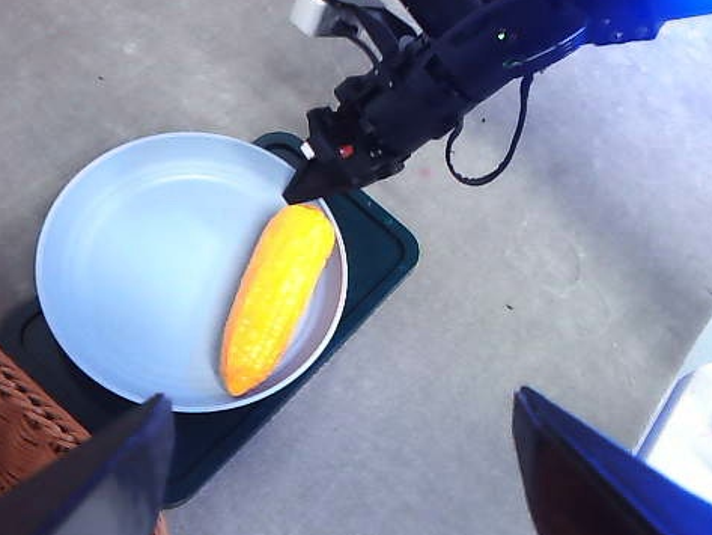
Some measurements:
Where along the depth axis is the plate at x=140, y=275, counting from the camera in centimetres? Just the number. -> 47.9
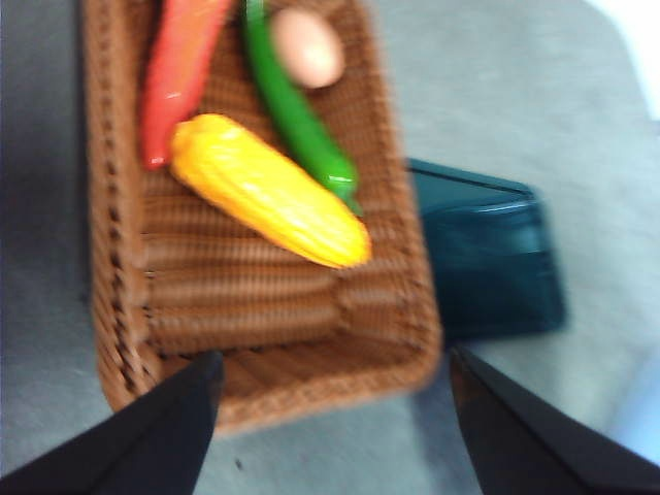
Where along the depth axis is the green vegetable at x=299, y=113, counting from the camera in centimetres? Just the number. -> 32.2
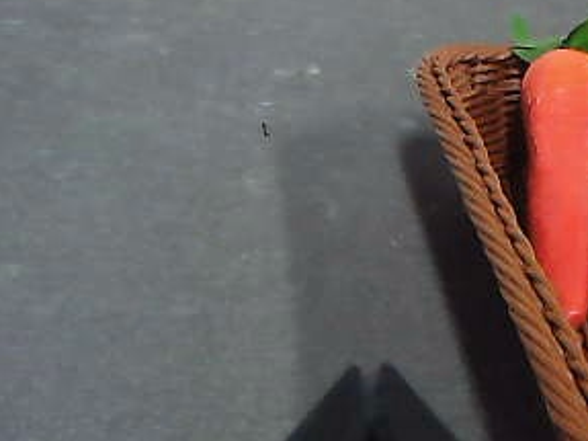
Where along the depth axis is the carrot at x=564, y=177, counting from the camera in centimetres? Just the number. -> 35.9
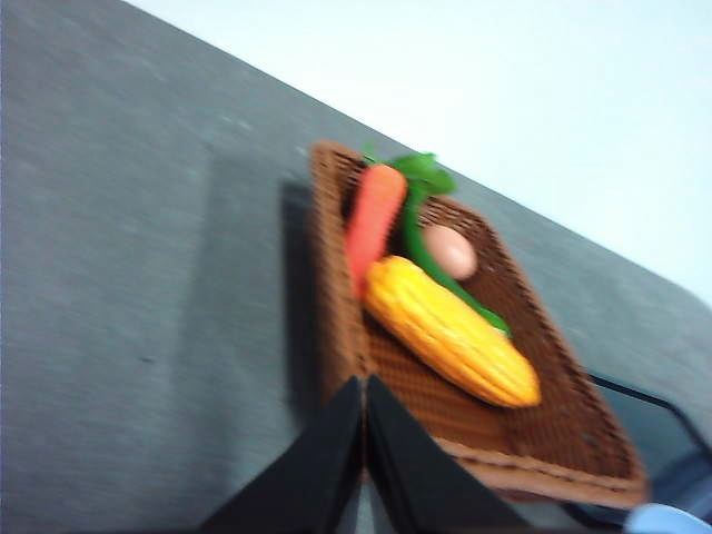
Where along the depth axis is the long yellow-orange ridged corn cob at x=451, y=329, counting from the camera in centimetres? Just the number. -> 31.4
